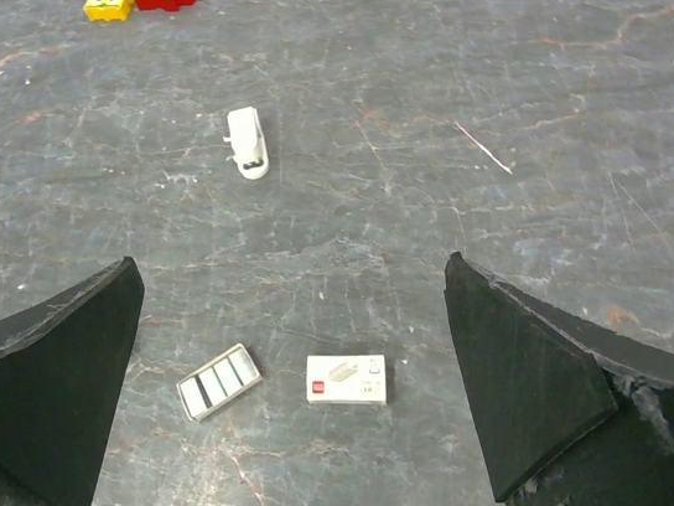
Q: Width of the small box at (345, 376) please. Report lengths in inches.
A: Somewhere near 1.2 inches.
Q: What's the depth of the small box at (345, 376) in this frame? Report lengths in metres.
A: I'd say 0.369 metres.
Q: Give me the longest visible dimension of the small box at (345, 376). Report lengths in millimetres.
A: 54 millimetres, roughly.
